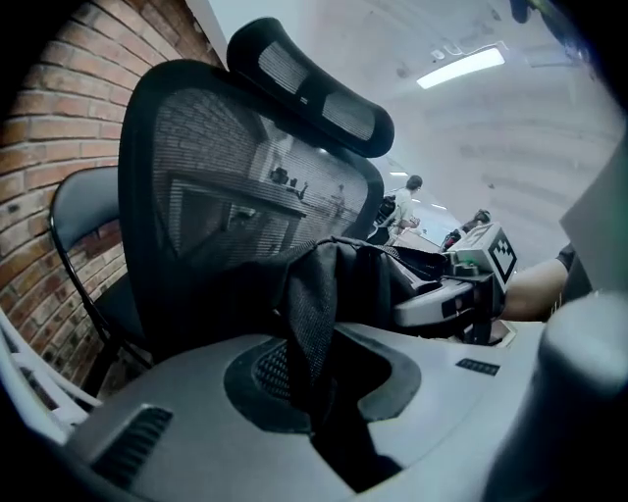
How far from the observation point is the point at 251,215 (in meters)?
0.202

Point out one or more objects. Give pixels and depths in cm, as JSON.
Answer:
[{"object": "bag", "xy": [312, 325], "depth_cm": 8.4}]

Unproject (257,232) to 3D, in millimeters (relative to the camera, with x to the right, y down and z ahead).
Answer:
(-86, -26, 215)

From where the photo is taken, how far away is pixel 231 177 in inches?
6.71

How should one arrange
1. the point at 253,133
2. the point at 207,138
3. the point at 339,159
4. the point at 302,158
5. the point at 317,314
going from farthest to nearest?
the point at 339,159
the point at 302,158
the point at 253,133
the point at 207,138
the point at 317,314

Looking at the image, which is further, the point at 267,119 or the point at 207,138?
the point at 267,119

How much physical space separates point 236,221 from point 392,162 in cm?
357.0

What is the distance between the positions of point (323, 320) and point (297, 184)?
224 mm

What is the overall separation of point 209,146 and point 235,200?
0.260 ft

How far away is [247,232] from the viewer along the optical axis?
20.4 centimetres

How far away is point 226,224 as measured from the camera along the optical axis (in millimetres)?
179

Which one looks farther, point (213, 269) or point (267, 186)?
point (267, 186)

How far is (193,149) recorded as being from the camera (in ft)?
0.418

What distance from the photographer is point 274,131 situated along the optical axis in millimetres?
190

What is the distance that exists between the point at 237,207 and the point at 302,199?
0.375 ft

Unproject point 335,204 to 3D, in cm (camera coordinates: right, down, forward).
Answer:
(4.4, -9.8, 30.6)

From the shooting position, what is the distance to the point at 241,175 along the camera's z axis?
0.179 metres

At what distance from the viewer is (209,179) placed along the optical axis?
5.99 inches
